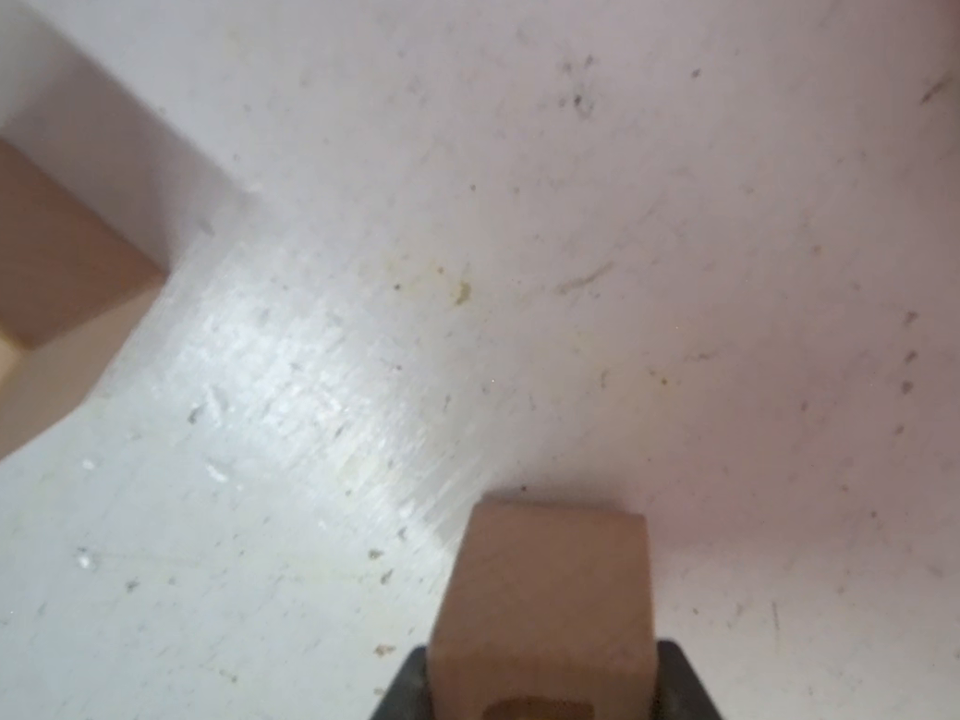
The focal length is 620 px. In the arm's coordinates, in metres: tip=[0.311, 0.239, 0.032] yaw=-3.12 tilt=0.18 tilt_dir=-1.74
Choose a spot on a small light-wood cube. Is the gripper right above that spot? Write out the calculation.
Small light-wood cube: pixel (539, 662)
Spot straight below the gripper: (557, 678)
Gap right in the picture ≈ -0.003 m
Gap up in the picture ≈ 0.013 m
Picture right, in the arm's axes = (cos(yaw), sin(yaw)) = (cos(-3.12), sin(-3.12)) = (-1.000, -0.022)
Picture up, in the arm's axes = (-sin(yaw), cos(yaw)) = (0.022, -1.000)
Move = gap right · picture right + gap up · picture up = -0.003 · (-1.000, -0.022) + 0.013 · (0.022, -1.000) = (0.003, -0.013) m
Target = tip + move = (0.311, 0.239) + (0.003, -0.013) = (0.314, 0.226) m
Length of the move = √(0.003² + (-0.013)²) = 0.013 m
Lined up (within 0.02 m)? 0.013 < 0.02, so yes
